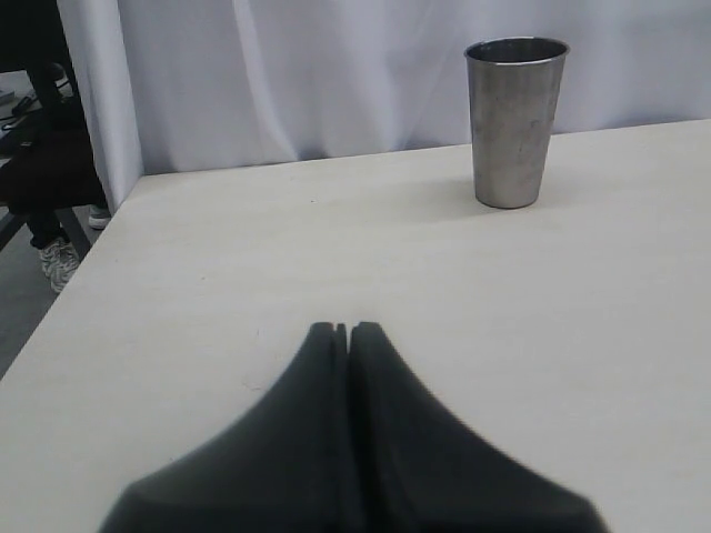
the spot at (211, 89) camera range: 64.3cm
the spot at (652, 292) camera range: 41.2cm
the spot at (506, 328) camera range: 39.6cm
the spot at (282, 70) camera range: 63.5cm
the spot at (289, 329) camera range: 42.0cm
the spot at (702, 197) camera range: 52.0cm
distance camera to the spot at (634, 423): 31.7cm
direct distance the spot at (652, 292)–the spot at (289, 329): 27.4cm
